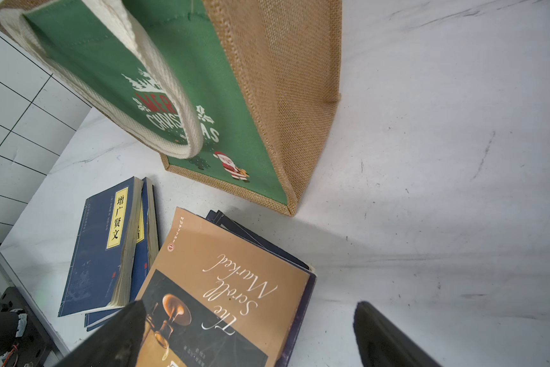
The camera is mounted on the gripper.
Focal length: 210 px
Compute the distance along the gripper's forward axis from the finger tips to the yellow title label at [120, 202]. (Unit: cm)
Approx. 24.3 cm.
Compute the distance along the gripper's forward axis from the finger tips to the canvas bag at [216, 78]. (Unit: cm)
Approx. 9.9 cm.
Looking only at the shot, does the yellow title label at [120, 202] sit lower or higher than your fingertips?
Higher.
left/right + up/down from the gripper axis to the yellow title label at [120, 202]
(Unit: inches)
8.4 in to the left, 3.4 in down.
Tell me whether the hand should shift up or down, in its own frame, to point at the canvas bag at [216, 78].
Up.
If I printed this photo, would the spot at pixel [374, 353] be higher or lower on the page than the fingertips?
Lower.
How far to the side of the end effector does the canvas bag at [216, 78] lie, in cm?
2.4 cm to the left.
